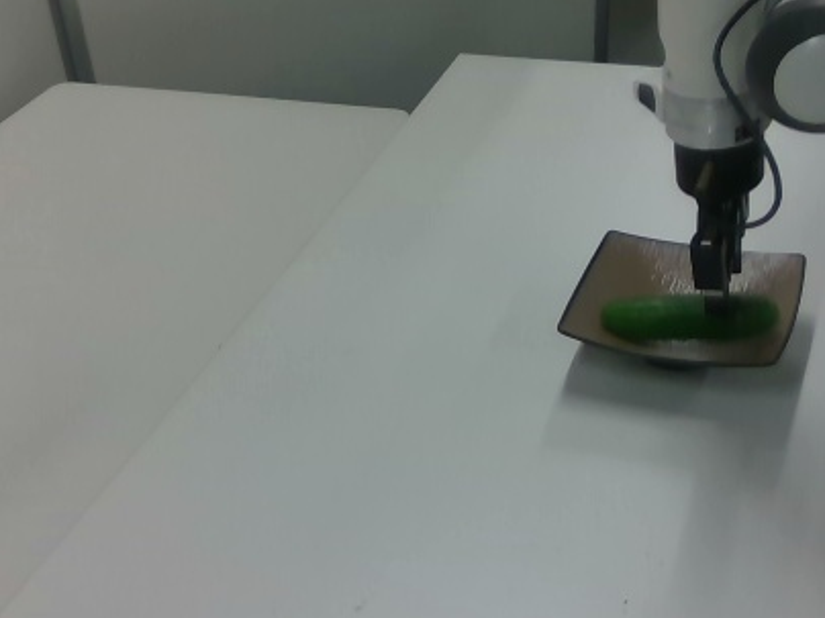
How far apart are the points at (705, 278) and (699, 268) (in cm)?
1.9
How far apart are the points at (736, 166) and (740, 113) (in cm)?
5.3
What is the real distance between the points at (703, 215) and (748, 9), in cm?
19.0
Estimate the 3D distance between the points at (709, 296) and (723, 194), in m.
0.110
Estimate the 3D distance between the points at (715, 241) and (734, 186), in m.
0.049
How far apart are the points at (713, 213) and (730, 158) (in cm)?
5.6
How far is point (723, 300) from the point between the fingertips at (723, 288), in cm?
4.0
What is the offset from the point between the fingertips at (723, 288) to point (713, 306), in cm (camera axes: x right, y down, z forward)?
-1.8, 2.0, -3.2
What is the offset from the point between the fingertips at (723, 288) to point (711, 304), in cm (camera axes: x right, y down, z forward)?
-2.0, 1.8, -3.3
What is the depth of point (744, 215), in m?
1.136
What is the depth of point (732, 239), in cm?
110.6
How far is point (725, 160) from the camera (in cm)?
104.6
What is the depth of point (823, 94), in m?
0.882
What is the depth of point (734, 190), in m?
1.066
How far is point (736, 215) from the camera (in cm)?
109.7
